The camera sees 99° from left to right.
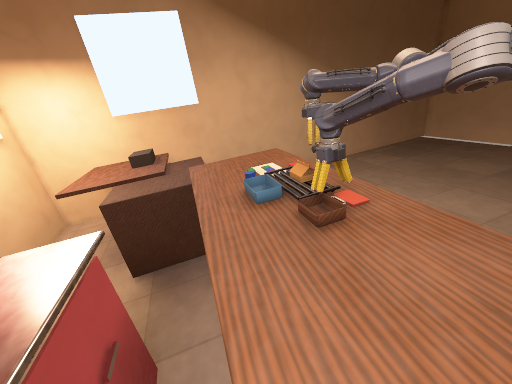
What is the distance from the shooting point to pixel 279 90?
336.1 centimetres

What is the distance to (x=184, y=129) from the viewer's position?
3.11 meters

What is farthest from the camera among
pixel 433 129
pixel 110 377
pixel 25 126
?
pixel 433 129

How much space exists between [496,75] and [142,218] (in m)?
1.93

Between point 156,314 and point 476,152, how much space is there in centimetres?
471.4

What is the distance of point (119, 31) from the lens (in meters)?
2.53

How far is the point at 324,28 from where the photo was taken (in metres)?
3.27

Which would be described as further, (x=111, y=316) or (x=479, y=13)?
(x=479, y=13)

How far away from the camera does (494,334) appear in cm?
37.7

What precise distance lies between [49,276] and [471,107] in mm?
5645

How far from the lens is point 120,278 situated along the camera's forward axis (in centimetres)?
188.8

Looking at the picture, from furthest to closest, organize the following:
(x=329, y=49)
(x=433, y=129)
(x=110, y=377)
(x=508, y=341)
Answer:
(x=433, y=129), (x=329, y=49), (x=110, y=377), (x=508, y=341)

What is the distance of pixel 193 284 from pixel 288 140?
2.75 meters

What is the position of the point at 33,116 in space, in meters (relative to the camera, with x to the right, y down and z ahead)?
(-2.596, -0.881, 2.545)

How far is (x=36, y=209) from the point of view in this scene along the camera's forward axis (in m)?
2.56

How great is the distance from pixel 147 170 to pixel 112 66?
148.3 centimetres

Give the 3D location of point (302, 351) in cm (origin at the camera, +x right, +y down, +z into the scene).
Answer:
(8.4, 29.0, 39.6)

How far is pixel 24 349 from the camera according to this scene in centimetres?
43.1

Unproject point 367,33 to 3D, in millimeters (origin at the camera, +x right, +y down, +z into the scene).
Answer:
(1795, -2552, 3511)

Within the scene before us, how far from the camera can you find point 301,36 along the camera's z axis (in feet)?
10.51

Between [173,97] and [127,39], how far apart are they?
760mm

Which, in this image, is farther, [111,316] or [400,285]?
[111,316]

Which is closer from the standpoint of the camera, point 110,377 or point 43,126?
point 110,377
